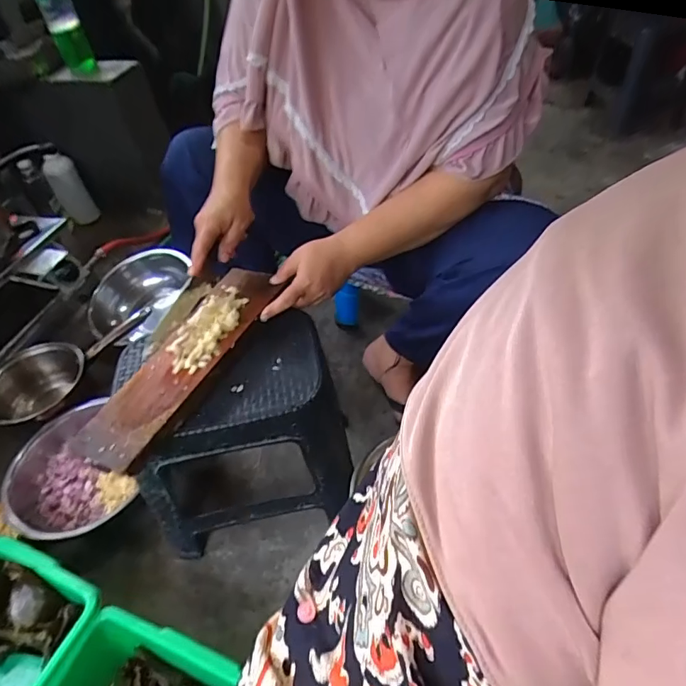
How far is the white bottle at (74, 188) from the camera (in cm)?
147.9
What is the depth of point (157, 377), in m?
0.618
